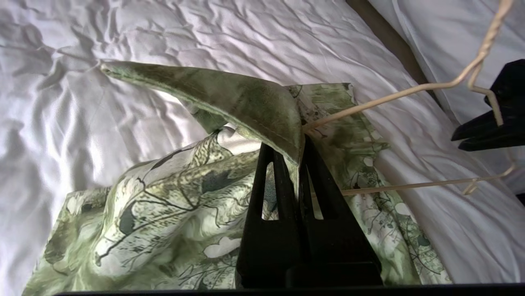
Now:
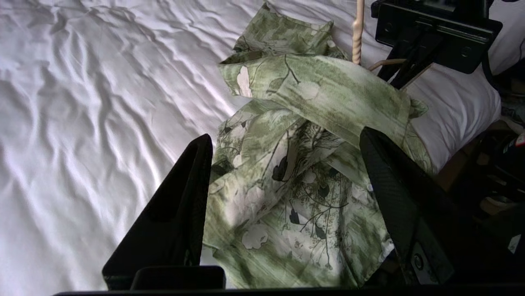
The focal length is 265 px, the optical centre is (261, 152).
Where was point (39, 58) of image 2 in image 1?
[13, 117]
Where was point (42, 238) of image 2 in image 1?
out of view
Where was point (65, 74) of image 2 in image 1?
[39, 143]
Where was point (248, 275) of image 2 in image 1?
out of view
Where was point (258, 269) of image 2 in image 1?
out of view
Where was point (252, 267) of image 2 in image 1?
out of view
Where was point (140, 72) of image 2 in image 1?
[135, 157]
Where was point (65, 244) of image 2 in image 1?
out of view
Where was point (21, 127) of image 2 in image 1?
out of view
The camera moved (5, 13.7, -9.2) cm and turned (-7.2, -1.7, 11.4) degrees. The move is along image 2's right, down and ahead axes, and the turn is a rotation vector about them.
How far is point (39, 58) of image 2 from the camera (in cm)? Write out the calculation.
In image 1: (13, 117)
Lens distortion: small
With the camera's turn undone = (13, 117) rotated by (7.2, 1.7, -11.4) degrees = (19, 133)
Parallax in y = 133 − 58 = 75 px
Pixels from centre = 133 − 152 = -19 px
Depth = (focal length × move down − pixels from centre × move ahead) ÷ parallax = (265 × 13.7 − (-19) × (-9.2)) ÷ 75 = (3630.5 − 174.8) ÷ 75 = 3455.7 ÷ 75 = 46.1 cm
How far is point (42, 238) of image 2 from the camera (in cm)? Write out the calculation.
In image 1: out of view, so can't triangulate
Estimated depth ≈ 35.2 cm
